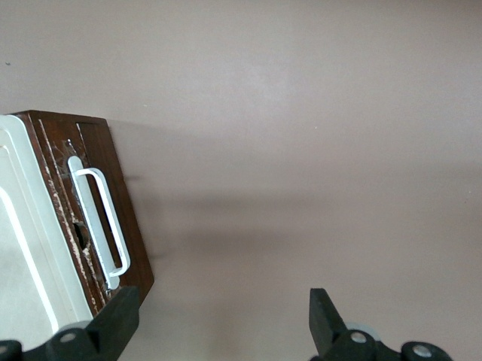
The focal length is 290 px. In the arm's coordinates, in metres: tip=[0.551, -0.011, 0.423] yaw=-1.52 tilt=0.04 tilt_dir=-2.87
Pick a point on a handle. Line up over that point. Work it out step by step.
Handle: pixel (92, 213)
Where the gripper would land: (233, 166)
Error right in the image ≈ -0.210 m
Error up in the image ≈ -0.045 m
Image right, in the arm's axes = (cos(yaw), sin(yaw)) = (cos(-1.52), sin(-1.52)) = (0.051, -0.999)
Image up, in the arm's axes = (-sin(yaw), cos(yaw)) = (0.999, 0.051)
Move = error right × image right + error up × image up = -0.210 × (0.051, -0.999) + (-0.045) × (0.999, 0.051) = (-0.056, 0.207) m
Target = tip + move = (0.551, -0.011) + (-0.056, 0.207) = (0.495, 0.196) m
Distance to move = √((-0.056)² + 0.207²) = 0.214 m
Lined up to begin with (within 0.02 m)? 0.214 ≥ 0.02, so no
